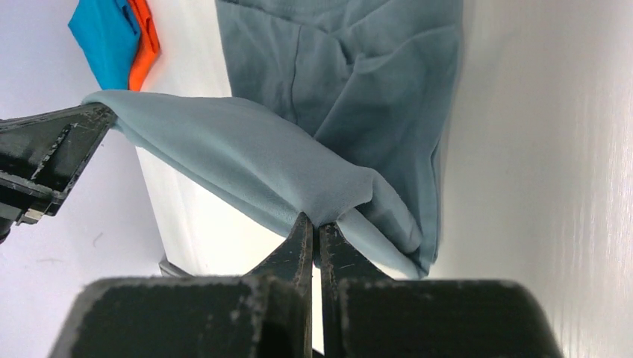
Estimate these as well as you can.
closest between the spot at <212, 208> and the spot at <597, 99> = the spot at <597, 99>
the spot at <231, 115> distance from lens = 20.3 centimetres
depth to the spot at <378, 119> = 25.5 centimetres
